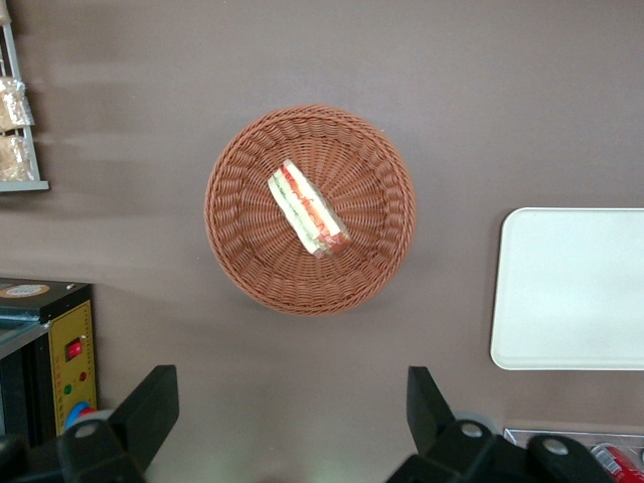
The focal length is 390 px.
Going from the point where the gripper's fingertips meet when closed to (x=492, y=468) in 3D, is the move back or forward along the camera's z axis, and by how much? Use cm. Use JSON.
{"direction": "back", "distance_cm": 6.7}

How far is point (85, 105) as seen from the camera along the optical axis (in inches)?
22.62

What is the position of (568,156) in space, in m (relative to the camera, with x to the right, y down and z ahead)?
(0.364, -0.135, 0.580)

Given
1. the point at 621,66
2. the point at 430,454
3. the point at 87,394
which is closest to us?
the point at 430,454

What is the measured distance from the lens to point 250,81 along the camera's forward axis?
1.856 ft

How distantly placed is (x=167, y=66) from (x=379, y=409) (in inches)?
24.98

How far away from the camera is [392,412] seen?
2.177 ft

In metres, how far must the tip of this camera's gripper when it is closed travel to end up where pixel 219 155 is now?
0.428

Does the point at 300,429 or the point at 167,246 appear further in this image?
the point at 300,429

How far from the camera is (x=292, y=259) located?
0.600 metres

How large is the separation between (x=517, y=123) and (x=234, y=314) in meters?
0.524

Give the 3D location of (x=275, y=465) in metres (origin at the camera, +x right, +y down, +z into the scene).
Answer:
(-0.088, 0.386, 0.686)

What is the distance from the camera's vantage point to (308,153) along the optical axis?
22.46 inches

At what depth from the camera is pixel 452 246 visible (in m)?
0.608

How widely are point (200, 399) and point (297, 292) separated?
267mm

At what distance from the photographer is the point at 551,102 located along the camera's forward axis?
1.856 feet

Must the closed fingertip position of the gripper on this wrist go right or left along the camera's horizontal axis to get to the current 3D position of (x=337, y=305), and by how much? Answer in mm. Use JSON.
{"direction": "right", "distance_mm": 31}

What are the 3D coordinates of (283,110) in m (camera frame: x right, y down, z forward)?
(-0.055, -0.181, 0.517)

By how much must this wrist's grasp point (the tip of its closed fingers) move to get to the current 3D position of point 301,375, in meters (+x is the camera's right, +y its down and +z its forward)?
(-0.027, 0.164, 0.489)

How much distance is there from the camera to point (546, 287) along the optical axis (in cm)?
61.5

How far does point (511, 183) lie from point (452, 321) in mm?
234

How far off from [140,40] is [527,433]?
0.873 metres

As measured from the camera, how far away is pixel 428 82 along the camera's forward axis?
22.15 inches

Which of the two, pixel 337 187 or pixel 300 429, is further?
pixel 300 429

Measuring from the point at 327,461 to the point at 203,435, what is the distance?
0.726ft

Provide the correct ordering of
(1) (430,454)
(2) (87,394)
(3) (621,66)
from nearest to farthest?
(1) (430,454) → (3) (621,66) → (2) (87,394)

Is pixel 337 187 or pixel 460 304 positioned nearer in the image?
pixel 337 187
